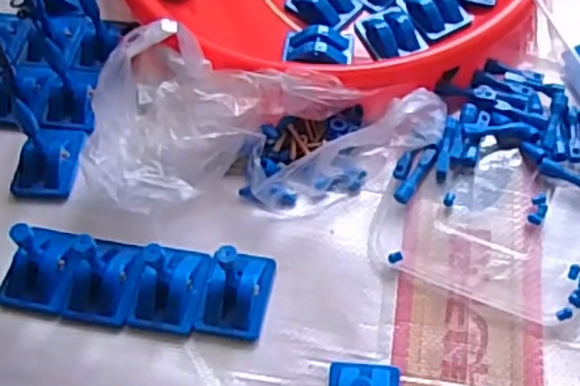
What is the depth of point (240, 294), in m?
0.350
